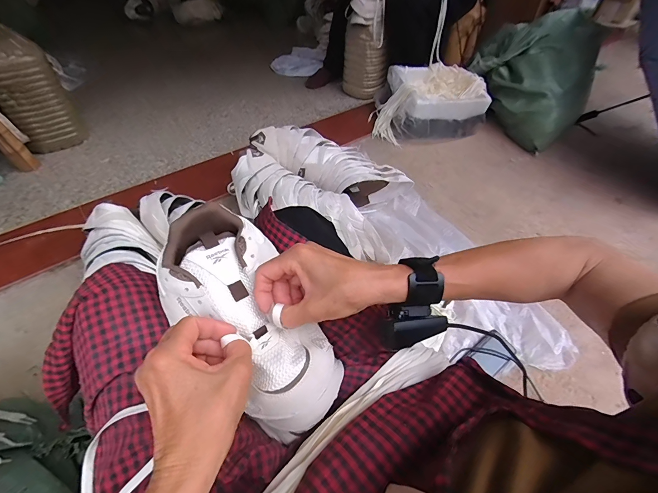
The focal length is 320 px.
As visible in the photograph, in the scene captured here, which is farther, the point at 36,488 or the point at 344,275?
the point at 36,488

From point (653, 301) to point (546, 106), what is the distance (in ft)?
4.094

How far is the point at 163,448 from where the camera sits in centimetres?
21.9

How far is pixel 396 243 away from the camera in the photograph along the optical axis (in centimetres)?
94.3

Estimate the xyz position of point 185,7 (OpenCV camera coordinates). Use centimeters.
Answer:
(-93.3, -155.9, 208.5)

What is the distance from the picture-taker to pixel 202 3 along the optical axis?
2061 mm

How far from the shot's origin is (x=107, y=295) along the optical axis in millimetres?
330

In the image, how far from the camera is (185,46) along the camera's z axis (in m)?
2.196

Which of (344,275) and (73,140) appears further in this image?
(73,140)

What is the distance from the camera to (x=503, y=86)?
1261 millimetres

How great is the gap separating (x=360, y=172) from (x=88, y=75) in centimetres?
158.7

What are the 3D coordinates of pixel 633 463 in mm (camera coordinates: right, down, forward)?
(160, 114, 168)

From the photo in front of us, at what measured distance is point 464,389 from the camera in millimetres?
301

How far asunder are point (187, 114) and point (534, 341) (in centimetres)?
143.8

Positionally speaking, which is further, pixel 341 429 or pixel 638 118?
pixel 638 118

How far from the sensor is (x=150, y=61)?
7.156 feet

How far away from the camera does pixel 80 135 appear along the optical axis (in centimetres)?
115.7

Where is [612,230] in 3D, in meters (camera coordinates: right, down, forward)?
(0.993, -0.058, 1.119)

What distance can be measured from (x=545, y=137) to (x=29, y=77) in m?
1.791

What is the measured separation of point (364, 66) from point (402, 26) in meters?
0.237

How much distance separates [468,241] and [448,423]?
801 mm

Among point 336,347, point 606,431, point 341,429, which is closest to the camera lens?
point 606,431

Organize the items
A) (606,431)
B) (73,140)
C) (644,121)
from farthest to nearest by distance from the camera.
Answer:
(644,121)
(73,140)
(606,431)
